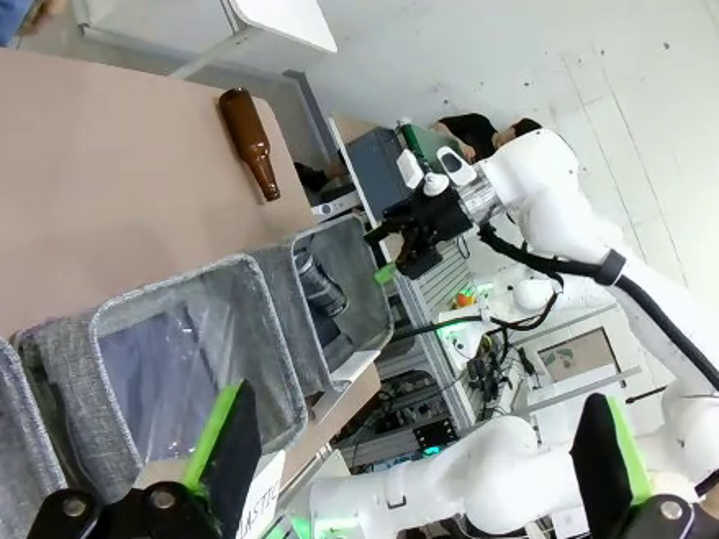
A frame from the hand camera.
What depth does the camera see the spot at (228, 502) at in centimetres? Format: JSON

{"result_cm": 12.2}

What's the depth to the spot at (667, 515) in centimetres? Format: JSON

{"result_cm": 9.0}

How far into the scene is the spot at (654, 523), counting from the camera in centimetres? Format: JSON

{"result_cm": 8.8}

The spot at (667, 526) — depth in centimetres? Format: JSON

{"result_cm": 8.7}

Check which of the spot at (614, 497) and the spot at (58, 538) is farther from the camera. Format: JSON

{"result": "spot at (614, 497)"}

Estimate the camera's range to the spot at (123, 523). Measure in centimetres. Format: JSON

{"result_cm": 9.7}

